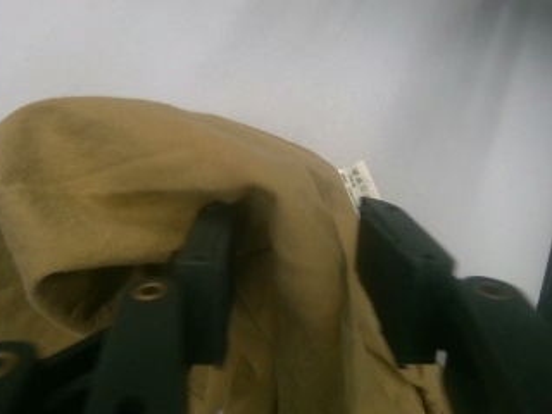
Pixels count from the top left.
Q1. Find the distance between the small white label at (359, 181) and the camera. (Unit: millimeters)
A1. Roughly 228 millimeters from the viewpoint.

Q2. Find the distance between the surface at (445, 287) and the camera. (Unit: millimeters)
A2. Roughly 72 millimeters from the viewpoint.

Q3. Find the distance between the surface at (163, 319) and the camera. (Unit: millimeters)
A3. Roughly 60 millimeters from the viewpoint.

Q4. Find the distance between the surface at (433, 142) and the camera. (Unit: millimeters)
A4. Roughly 242 millimeters from the viewpoint.

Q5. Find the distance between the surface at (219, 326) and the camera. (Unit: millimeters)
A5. Roughly 69 millimeters from the viewpoint.

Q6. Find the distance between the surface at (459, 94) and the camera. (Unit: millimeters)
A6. Roughly 256 millimeters from the viewpoint.

